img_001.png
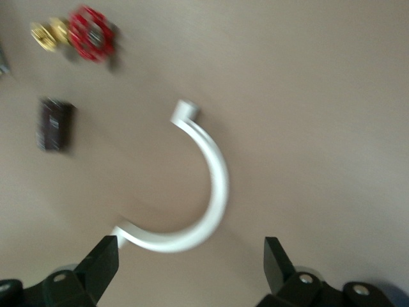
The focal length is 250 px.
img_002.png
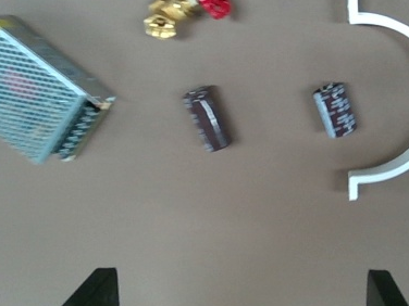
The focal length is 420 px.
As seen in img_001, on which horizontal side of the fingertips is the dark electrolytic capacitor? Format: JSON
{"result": "left"}
